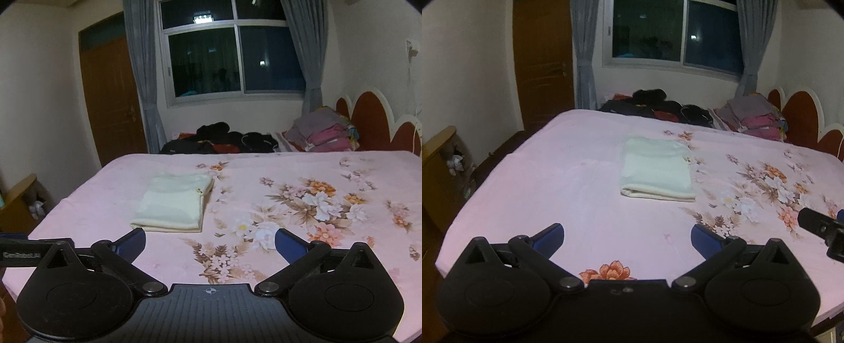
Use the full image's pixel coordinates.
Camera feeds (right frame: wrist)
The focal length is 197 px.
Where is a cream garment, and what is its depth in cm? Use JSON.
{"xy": [657, 170], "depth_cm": 50.0}
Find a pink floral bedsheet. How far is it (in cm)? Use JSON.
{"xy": [569, 190], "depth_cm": 46.1}
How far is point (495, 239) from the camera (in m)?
0.316
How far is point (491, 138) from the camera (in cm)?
201.5
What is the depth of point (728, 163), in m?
0.617
